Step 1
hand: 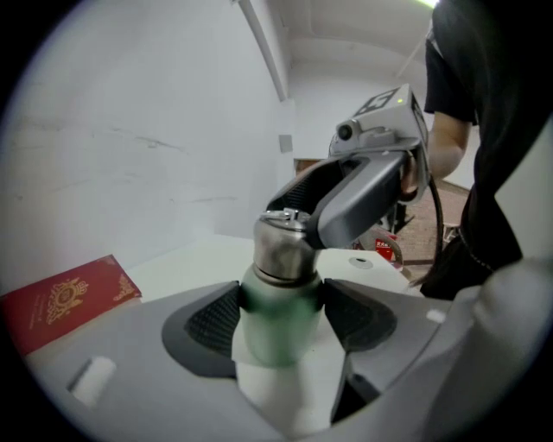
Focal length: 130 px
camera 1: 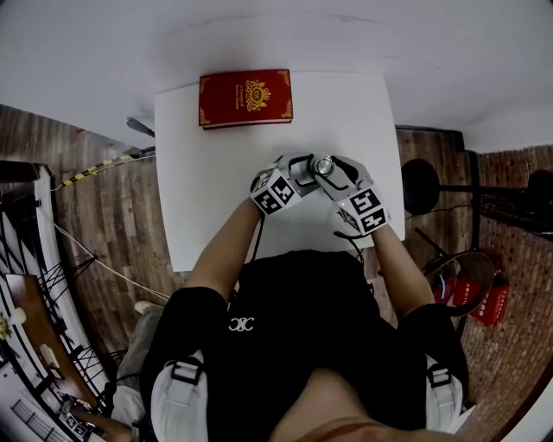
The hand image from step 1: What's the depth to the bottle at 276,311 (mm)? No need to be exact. 87 millimeters
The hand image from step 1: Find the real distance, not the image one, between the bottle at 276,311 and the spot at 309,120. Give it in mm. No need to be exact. 1869 millimeters
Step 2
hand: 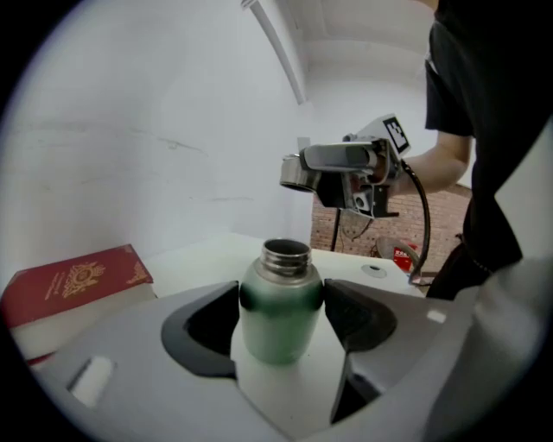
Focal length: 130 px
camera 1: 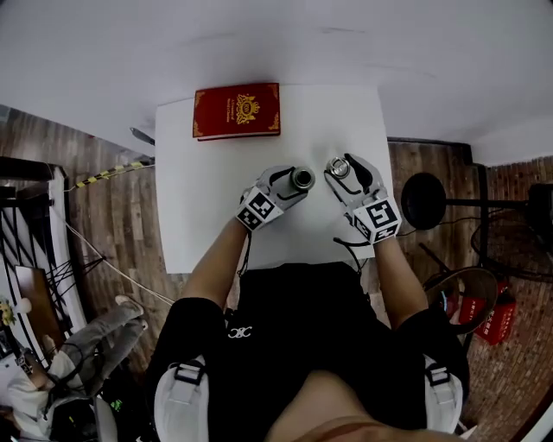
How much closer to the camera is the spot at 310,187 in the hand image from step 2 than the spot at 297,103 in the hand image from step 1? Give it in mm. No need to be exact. 1218 millimeters
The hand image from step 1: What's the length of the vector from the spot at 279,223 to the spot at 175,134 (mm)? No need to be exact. 411 millimeters
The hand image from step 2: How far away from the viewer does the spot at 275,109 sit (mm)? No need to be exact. 750 millimeters
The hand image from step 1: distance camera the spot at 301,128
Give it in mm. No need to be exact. 1393 millimeters
